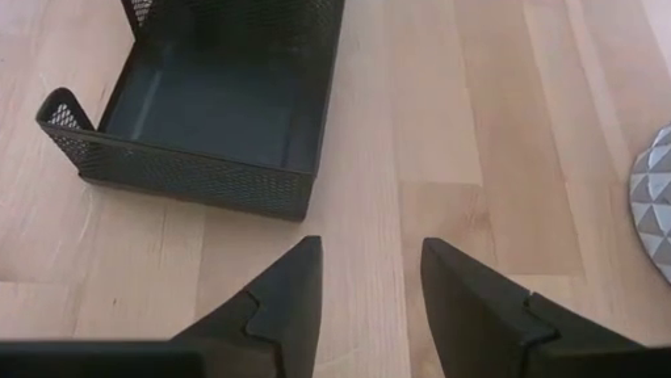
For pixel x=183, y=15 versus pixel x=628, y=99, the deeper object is pixel x=628, y=99.
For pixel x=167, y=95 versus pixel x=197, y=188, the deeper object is pixel x=167, y=95.
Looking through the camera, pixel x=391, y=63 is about 24.7 cm away.
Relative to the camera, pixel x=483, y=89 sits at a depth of 24.8 cm.
